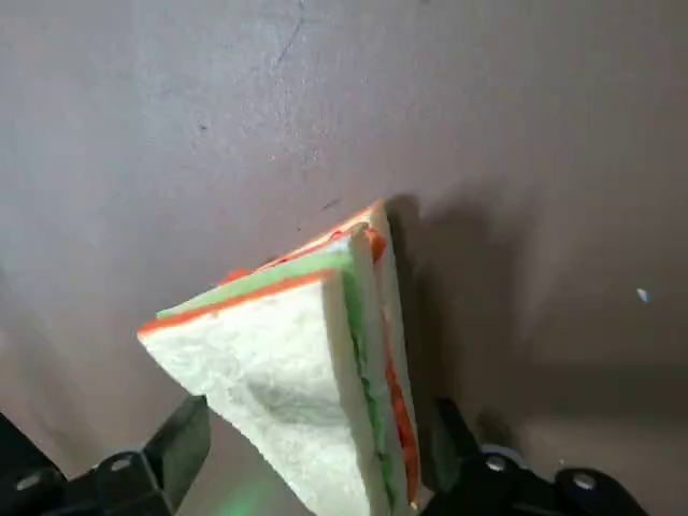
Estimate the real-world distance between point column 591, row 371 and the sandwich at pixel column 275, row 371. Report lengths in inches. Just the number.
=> 4
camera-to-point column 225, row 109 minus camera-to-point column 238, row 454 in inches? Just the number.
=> -5
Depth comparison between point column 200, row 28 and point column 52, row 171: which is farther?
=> point column 52, row 171
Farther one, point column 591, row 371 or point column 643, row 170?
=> point column 591, row 371
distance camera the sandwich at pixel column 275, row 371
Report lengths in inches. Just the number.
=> 5
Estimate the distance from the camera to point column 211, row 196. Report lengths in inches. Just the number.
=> 8
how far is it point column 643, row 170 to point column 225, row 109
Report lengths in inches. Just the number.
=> 6
